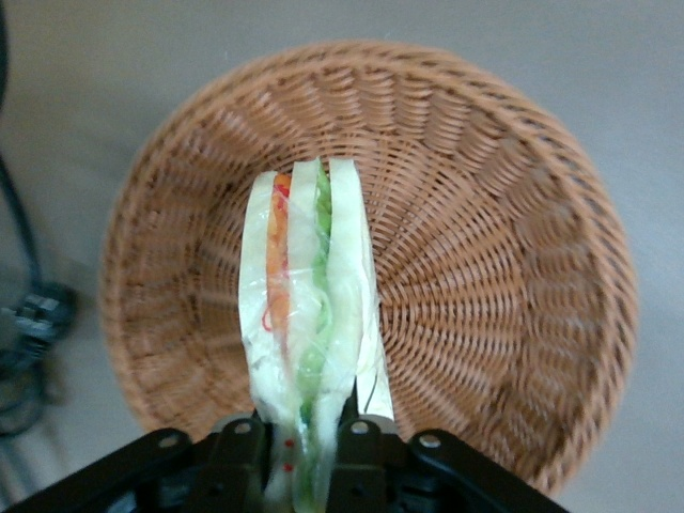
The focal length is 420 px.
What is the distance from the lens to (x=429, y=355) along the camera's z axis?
0.263 metres

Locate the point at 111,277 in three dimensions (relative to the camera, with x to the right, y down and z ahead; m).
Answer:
(-0.138, 0.009, 0.244)

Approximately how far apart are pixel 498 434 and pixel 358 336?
0.548 ft

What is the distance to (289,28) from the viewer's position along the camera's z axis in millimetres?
254

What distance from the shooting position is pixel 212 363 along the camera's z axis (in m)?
0.285

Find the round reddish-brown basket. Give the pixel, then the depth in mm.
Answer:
(502, 246), 245 mm

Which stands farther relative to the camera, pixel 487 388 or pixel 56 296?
pixel 56 296

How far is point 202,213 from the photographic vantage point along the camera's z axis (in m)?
0.266

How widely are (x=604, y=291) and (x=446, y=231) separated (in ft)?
0.284

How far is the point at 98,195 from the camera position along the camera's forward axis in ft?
0.963

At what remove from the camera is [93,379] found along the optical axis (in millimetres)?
322

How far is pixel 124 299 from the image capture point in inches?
9.80

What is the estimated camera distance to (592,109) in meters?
0.237

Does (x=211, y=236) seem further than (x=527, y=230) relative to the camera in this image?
Yes

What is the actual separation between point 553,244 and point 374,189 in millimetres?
103

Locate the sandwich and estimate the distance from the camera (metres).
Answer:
(305, 310), 0.133 metres

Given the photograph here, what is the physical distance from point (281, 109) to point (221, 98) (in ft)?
0.106

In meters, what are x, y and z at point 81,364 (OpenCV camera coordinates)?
(-0.205, 0.080, 0.321)

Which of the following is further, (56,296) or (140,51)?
(56,296)
